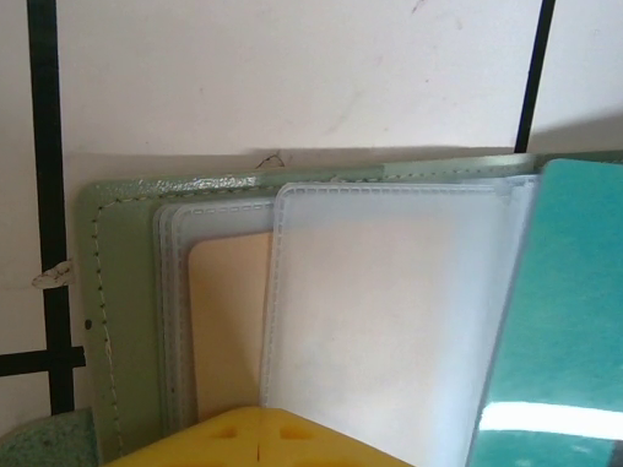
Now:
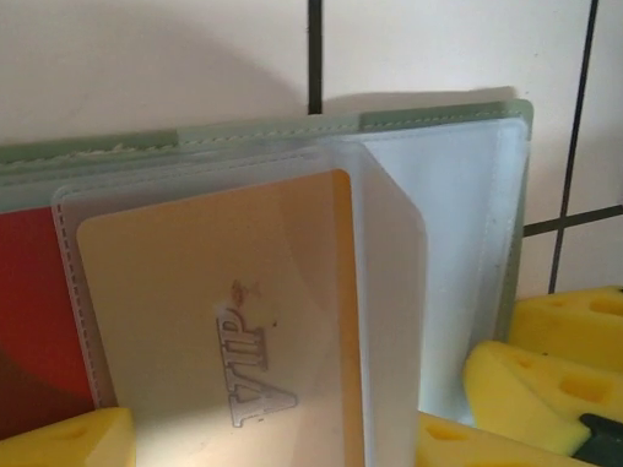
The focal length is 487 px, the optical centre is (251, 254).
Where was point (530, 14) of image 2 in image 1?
out of view
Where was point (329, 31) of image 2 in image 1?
[545, 77]
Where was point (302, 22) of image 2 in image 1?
[524, 66]
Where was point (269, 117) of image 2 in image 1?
[479, 154]
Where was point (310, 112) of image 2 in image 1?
[514, 153]
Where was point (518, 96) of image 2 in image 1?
out of view
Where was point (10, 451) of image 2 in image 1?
on the gripper
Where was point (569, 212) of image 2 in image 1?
out of view
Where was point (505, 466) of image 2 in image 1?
on the gripper
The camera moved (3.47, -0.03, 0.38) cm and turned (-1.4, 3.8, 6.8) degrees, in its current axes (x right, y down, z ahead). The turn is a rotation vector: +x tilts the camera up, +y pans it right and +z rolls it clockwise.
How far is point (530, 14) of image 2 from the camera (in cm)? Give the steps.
Match in image 1: out of view, so can't triangulate
Depth ≈ 13.0 cm
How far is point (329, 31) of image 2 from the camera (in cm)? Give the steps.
Match in image 1: (545, 77)
Lens distortion: small
Without the rotation = (545, 77) rotated by (1.4, -3.8, -6.8) degrees = (483, 39)
Parallax in x = 483 − 329 = 154 px
Pixels from centre = 483 − 251 = 232 px
Depth = (focal length × move right − pixels from centre × move ahead) ÷ parallax = (487 × 3.47 − 232 × 0.38) ÷ 154 = (1689.89 − 88.16) ÷ 154 = 1601.73 ÷ 154 = 10.4 cm
